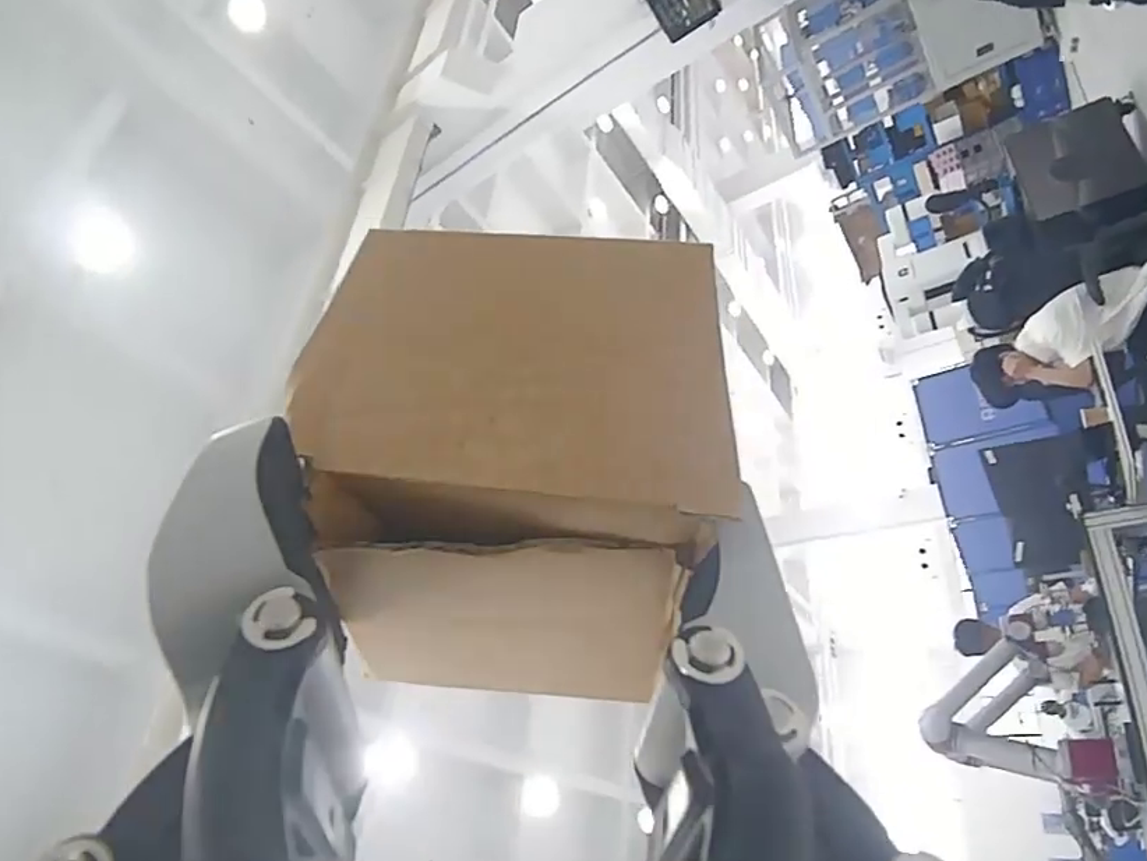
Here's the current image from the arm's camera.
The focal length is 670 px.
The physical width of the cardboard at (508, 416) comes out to 2.8 in.
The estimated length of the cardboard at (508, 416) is 4.1 in.
